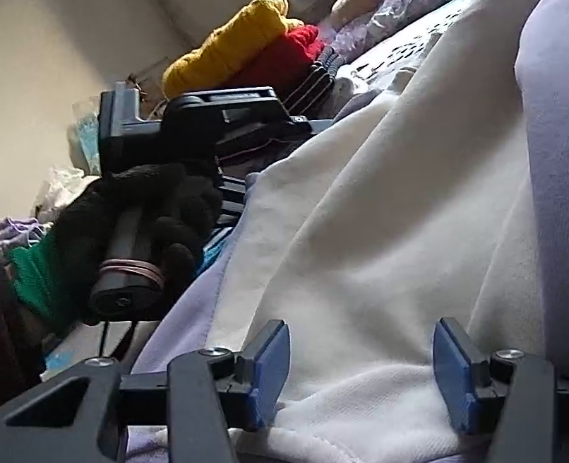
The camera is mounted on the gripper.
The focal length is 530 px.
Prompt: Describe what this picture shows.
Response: A close-up view of gripper jaws at a piece of white and lavender fabric, with a gloved hand holding another black gripper device on the left and piles of colorful textiles behind.

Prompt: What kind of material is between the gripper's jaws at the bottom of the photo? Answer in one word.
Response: Fabric

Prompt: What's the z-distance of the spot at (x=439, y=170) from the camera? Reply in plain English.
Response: I'd say 20.4 centimeters.

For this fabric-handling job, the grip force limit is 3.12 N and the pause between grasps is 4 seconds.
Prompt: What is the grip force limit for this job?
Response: The grip force limit is 3.12 N.

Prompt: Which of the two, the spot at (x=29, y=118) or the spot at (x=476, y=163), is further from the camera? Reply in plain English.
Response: My answer is the spot at (x=29, y=118).

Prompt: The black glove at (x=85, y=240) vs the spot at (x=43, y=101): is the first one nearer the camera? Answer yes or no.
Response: Yes

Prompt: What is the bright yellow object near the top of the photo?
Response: It is a bundle of yellow cloth or a folded garment.

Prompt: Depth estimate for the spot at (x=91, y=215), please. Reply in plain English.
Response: Looks like 35.4 centimeters.

